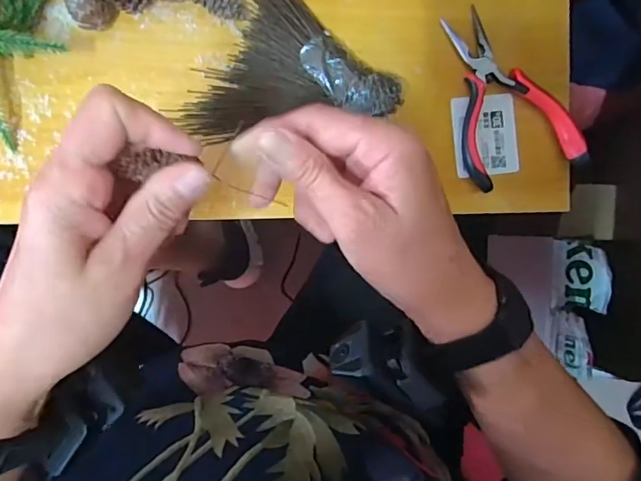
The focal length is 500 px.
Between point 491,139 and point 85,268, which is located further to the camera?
point 491,139

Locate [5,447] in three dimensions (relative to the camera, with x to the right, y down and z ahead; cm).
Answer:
(-14.0, 9.2, 22.1)

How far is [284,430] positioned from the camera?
0.29m

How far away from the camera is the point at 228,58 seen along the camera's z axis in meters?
0.34

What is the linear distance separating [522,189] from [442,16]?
5.64 inches

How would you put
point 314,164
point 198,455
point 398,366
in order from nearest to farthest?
1. point 314,164
2. point 398,366
3. point 198,455

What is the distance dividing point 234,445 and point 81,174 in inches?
6.91

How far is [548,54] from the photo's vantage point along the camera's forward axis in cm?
39.1

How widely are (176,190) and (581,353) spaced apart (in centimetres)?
58.3

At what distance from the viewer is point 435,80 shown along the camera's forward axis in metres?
0.37

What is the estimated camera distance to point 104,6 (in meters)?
0.32

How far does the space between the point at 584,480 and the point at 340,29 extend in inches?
12.64

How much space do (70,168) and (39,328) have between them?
64 millimetres

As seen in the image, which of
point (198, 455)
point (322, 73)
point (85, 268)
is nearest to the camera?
point (85, 268)

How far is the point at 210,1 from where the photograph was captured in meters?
0.32

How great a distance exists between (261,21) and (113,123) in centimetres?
18.5

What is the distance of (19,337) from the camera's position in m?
0.19

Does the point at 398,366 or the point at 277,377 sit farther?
the point at 277,377

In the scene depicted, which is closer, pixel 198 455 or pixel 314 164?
pixel 314 164

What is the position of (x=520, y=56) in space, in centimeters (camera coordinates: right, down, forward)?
(16.2, -14.9, 40.4)

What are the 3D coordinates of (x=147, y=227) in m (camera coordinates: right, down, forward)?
(-0.072, -0.005, 0.207)

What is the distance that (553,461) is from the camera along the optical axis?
0.890 feet

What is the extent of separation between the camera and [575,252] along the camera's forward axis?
0.65 meters
